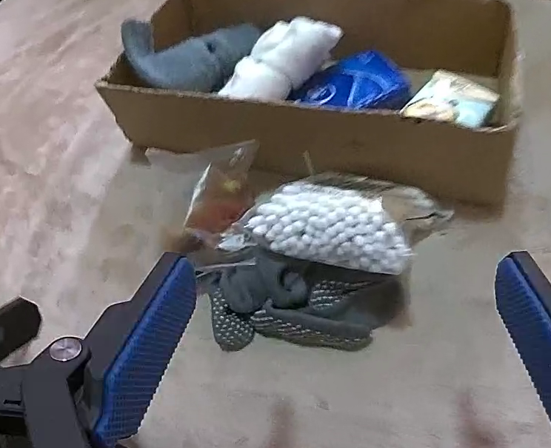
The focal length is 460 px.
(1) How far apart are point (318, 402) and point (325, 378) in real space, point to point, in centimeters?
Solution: around 1.3 cm
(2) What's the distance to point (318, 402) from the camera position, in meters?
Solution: around 0.222 m
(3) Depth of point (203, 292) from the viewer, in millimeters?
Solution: around 262 mm
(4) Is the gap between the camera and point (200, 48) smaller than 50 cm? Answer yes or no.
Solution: yes
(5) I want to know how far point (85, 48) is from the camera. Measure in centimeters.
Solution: around 43.5 cm
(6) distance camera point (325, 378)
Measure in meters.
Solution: around 0.226 m
